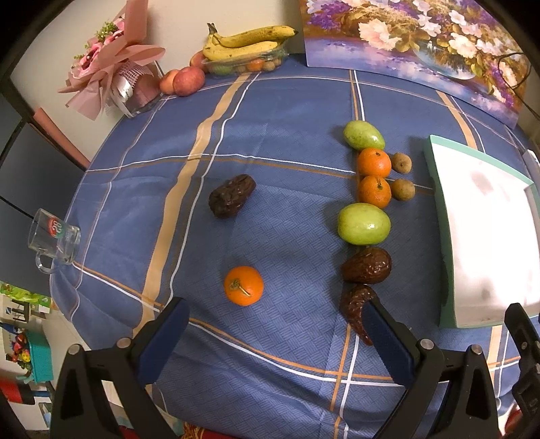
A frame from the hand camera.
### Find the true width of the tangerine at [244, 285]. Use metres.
0.035

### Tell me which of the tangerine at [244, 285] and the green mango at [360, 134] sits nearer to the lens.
tangerine

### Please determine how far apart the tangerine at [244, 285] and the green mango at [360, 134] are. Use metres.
0.204

